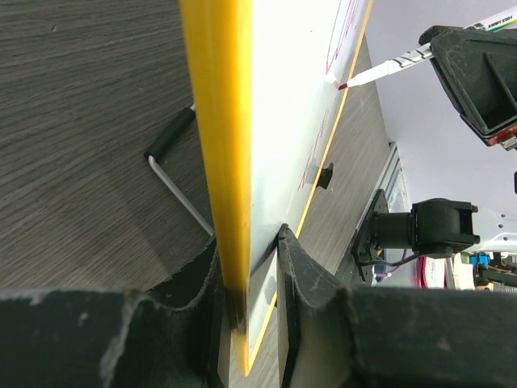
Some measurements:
Side offset from my fingertips to the black-tipped metal rod near (x=170, y=137) in mm?
Answer:
left: 57
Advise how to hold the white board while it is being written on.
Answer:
Grip its edge firmly and keep it steady.
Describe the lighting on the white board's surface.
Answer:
Bright, nearly washed out towards the top
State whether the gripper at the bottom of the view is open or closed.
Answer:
The gripper is closed on the edge of the yellow-framed board.
